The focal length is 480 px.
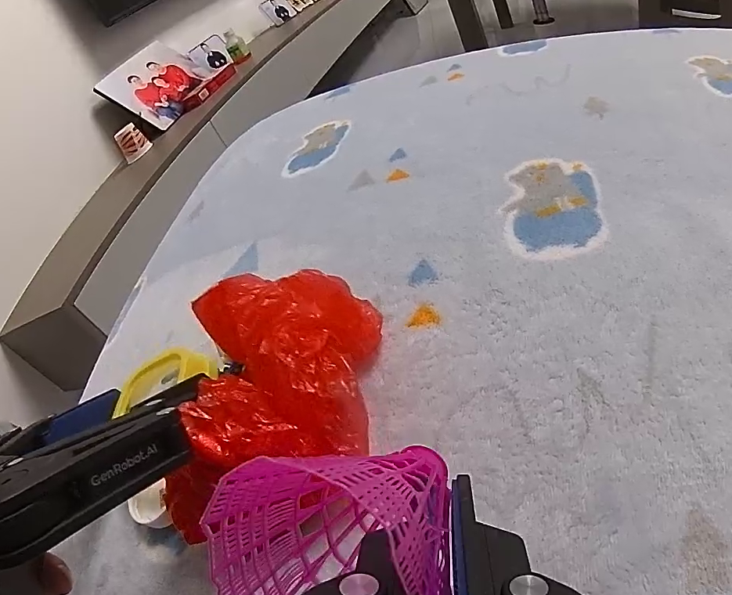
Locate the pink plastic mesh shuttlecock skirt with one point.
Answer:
(327,522)

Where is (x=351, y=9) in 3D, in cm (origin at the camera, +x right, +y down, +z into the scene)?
(-10.9, -124.5, 180.3)

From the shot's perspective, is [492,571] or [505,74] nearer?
[492,571]

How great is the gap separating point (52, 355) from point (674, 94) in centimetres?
98.0

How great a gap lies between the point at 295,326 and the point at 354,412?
3.7 centimetres

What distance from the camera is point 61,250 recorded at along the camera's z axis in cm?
86.0

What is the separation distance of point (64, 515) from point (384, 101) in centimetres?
41.9

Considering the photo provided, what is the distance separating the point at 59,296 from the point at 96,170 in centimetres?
51.8

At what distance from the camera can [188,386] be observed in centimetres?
19.9

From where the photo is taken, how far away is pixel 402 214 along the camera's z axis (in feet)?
0.95

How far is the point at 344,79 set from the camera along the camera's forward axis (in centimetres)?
197.6

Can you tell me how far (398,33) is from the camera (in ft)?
7.87

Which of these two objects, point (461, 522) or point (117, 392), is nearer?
point (461, 522)

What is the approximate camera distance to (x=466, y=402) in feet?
0.61

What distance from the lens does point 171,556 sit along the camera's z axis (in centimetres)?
19.3

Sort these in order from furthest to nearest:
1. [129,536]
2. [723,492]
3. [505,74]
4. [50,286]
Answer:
[50,286]
[505,74]
[129,536]
[723,492]

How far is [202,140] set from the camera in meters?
0.97

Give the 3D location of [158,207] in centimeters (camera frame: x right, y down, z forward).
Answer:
(-39.4, -18.2, 84.6)
